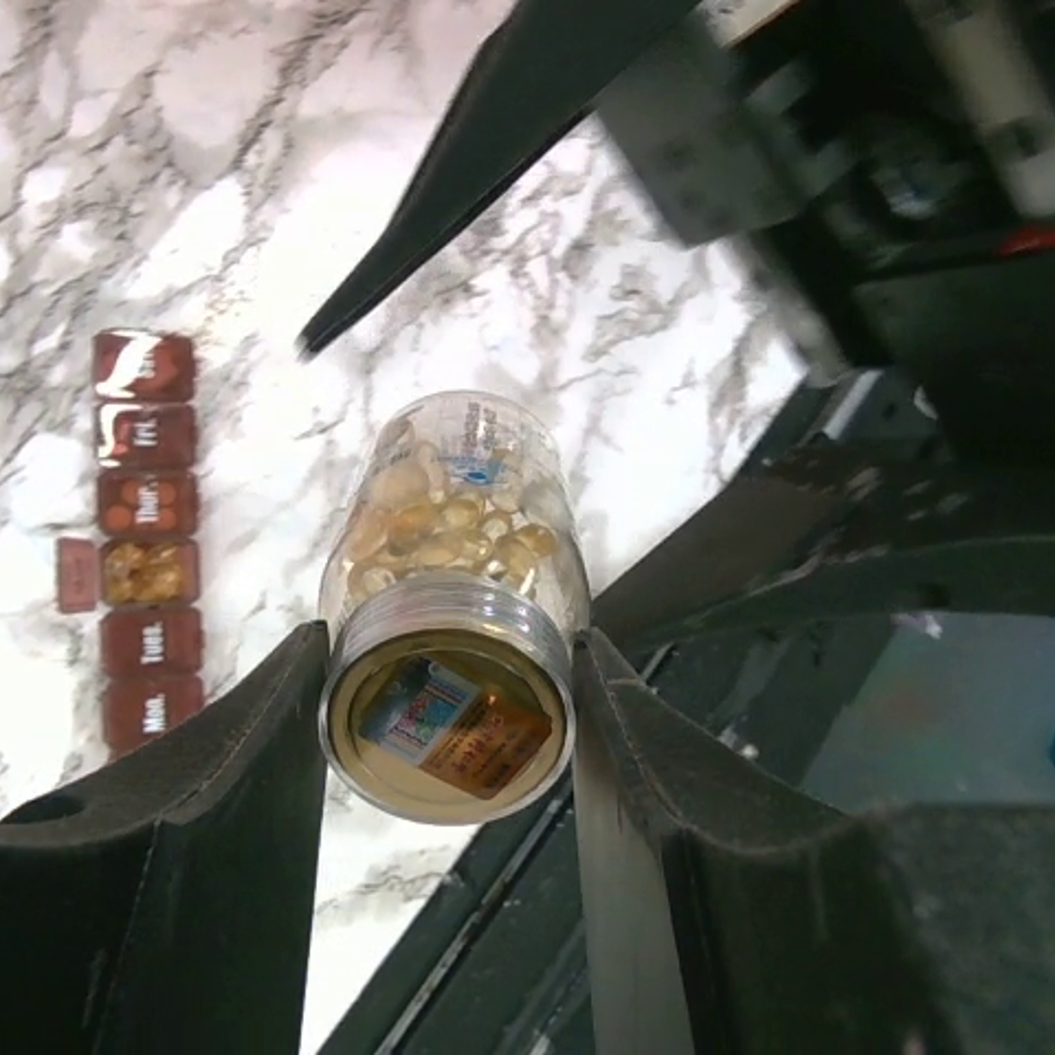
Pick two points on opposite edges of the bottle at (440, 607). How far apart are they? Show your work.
Real size ≈ 4.8 cm
Endpoints: (319, 607), (587, 607)
Apparent size = 587 - 319 = 268 px
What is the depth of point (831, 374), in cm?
19.3
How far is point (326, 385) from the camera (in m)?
0.409
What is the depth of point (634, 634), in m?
0.187
